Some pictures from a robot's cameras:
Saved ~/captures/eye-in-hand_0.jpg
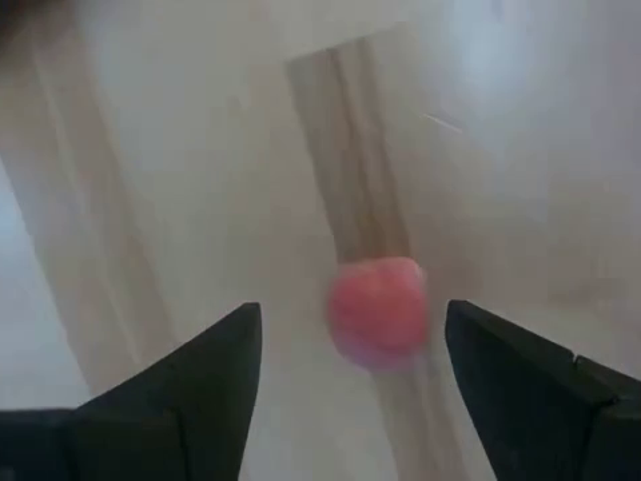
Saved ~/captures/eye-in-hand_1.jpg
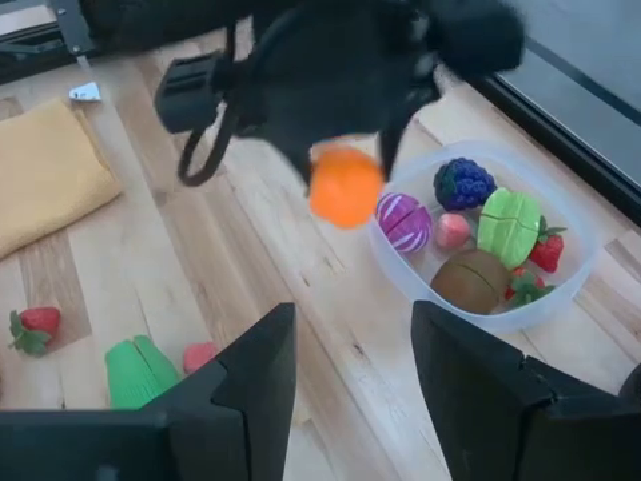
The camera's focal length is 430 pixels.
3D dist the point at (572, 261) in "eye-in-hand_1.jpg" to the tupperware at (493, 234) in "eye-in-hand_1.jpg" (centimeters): 9.3
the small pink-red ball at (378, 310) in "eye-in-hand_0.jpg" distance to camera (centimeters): 12.2
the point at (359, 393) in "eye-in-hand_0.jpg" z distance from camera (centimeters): 12.9
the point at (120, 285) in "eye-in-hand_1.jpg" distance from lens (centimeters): 38.8
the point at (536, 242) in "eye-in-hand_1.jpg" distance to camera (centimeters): 37.6
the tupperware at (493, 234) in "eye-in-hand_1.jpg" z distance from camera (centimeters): 36.4
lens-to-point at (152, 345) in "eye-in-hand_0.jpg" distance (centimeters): 13.3
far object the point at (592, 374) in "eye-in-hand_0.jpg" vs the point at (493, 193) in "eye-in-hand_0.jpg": point at (493, 193) in "eye-in-hand_0.jpg"
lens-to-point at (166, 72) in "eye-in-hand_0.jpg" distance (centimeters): 11.8
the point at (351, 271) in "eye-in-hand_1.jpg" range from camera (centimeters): 39.5
